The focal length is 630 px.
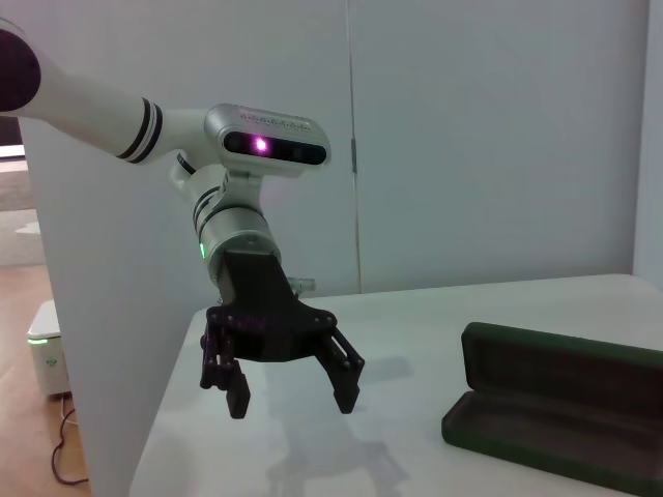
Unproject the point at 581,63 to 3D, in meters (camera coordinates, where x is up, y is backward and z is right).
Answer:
(0.229, -0.775, 0.298)

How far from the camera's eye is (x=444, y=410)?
0.562 m

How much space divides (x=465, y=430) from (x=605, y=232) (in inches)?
17.83

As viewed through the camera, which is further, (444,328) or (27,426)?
(27,426)

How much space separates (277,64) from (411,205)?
0.799ft

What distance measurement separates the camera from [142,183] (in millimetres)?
775

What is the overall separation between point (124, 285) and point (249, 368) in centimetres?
25.8

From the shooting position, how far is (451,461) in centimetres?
48.8

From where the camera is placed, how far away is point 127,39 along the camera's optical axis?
28.47 inches

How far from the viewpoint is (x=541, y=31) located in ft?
2.496

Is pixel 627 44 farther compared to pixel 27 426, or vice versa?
pixel 27 426

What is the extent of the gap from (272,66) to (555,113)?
0.354 metres

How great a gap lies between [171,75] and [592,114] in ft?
1.695

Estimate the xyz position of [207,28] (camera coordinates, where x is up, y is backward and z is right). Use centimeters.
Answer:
(25.2, -71.8, -14.8)

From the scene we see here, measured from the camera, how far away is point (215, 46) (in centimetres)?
72.8

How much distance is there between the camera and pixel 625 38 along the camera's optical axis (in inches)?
30.46

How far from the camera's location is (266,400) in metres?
0.571

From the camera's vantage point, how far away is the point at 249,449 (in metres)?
0.506

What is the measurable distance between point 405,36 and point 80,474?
1506 millimetres

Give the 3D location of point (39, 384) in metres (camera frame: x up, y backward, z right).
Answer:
(-0.456, -2.148, -1.011)

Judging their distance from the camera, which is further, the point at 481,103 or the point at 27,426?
the point at 27,426
